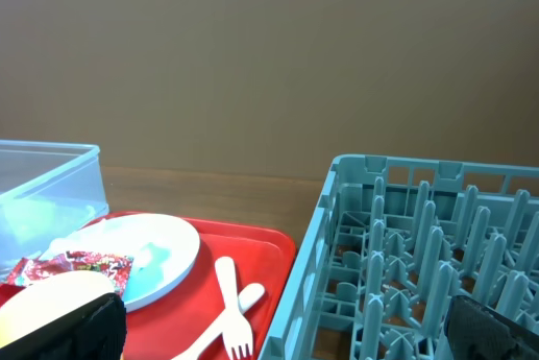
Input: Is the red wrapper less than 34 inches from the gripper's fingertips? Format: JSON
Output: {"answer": true}
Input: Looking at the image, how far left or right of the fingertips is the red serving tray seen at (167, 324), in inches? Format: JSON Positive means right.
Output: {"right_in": -4.6}
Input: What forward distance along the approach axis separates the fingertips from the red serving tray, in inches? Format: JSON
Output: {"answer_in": 6.7}
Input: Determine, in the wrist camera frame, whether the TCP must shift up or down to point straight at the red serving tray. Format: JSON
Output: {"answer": "down"}
